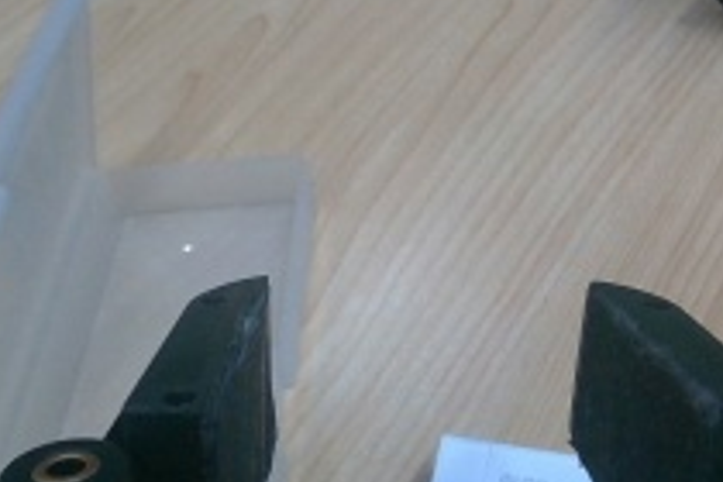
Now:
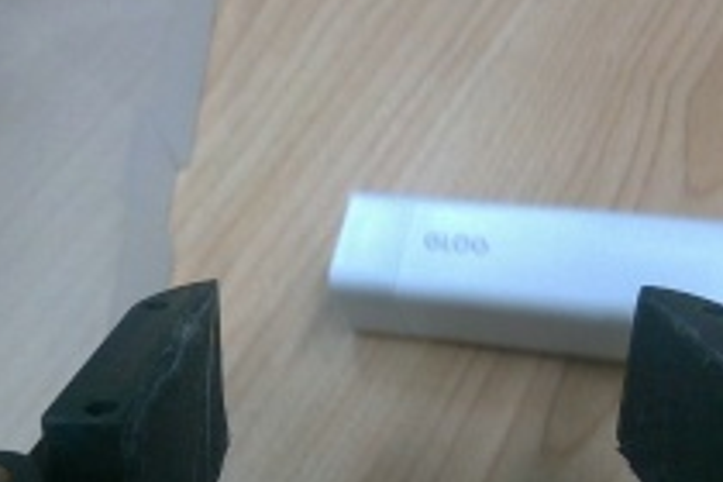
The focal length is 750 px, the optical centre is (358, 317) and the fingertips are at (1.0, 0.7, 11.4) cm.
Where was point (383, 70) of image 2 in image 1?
[449, 313]
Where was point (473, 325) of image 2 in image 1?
out of view
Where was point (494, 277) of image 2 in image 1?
out of view
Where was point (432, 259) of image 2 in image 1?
out of view
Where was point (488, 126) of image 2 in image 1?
[534, 368]
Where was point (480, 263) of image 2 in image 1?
out of view
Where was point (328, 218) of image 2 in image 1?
[410, 441]
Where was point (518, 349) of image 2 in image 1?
out of view
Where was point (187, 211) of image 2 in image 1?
[295, 425]
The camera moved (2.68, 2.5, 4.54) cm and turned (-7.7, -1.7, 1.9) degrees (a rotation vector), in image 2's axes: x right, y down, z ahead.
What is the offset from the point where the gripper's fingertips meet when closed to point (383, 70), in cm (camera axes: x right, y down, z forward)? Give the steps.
In image 1: (449, 313)
Lens distortion: small
Corrected for the turn = (449, 313) rotated by (7.7, 1.7, -1.9) degrees = (471, 208)
Parallax in y = 208 - 70 = 138 px
Pixels from centre = 208 - 317 = -109 px
Depth = (focal length * move down - pixels from centre * move ahead) / parallax = (750 * 2.5 - (-109) * 4.54) / 138 = (1875 - (-494.86)) / 138 = 2369.86 / 138 = 17.2 cm
Right of the camera = (x - centre x) * depth / focal length = (383 - 358) * 17.2 / 750 = 0.6 cm
Down from the camera = (y - centre y) * depth / focal length = (70 - 317) * 17.2 / 750 = -5.7 cm
From the fingertips = (right, down, depth) - fingertips = (0.6, -5.7, 17.2) - (1.0, 0.7, 11.4) = (-0.4, -6.4, 5.8) cm
Between the fingers? no
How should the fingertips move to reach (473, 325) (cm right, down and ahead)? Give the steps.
In image 1: out of view, so can't triangulate
Depth: about 12.7 cm
Right of the camera = (x - centre x) * depth / focal length = (473 - 358) * 12.7 / 750 = 1.9 cm
Down from the camera = (y - centre y) * depth / focal length = (325 - 317) * 12.7 / 750 = 0.1 cm
From the fingertips = (right, down, depth) - fingertips = (1.9, 0.1, 12.7) - (1.0, 0.7, 11.4) = (0.9, -0.6, 1.3) cm
Between the fingers? maybe
